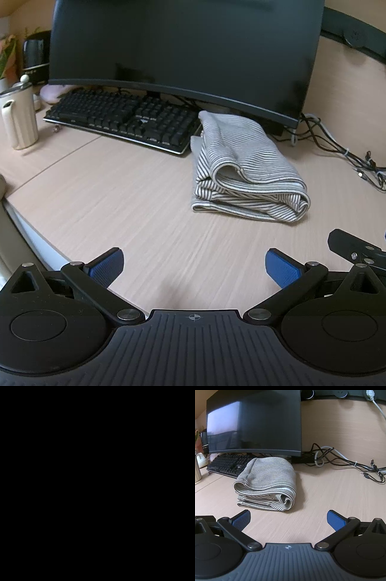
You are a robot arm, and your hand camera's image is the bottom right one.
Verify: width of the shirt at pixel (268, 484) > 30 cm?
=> Nope.
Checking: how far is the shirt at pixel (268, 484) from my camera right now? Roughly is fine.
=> 27 cm.
